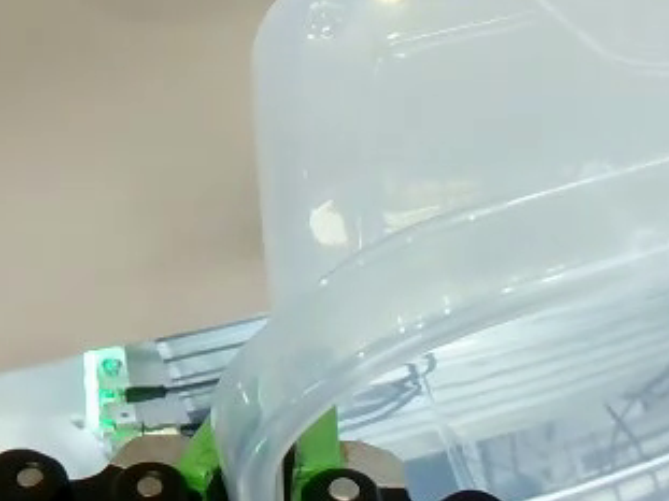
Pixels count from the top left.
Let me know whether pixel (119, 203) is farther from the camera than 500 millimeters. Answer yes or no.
No

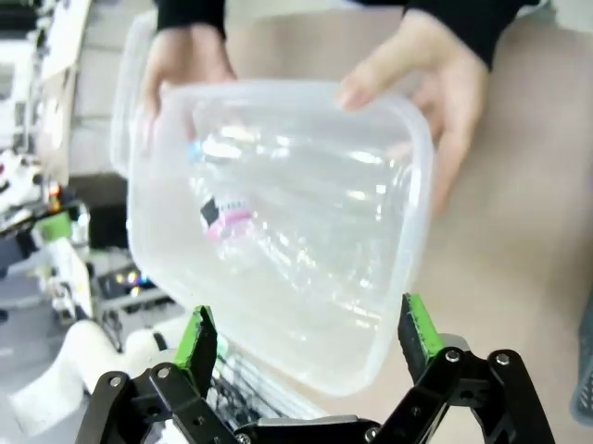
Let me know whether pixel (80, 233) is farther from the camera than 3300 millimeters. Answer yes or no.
No

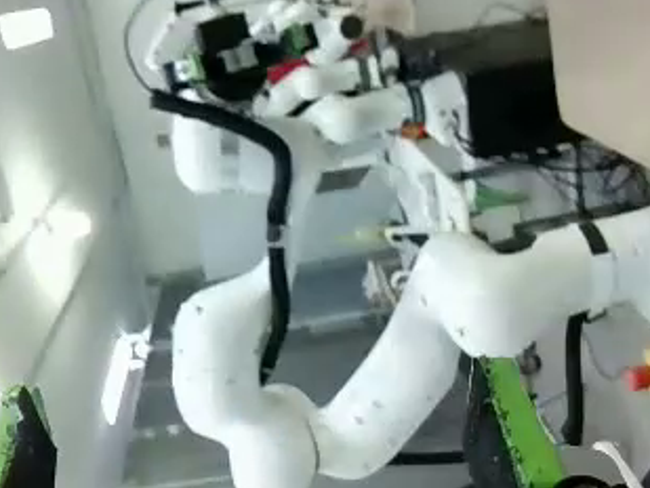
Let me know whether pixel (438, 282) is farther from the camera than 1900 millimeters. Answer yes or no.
No

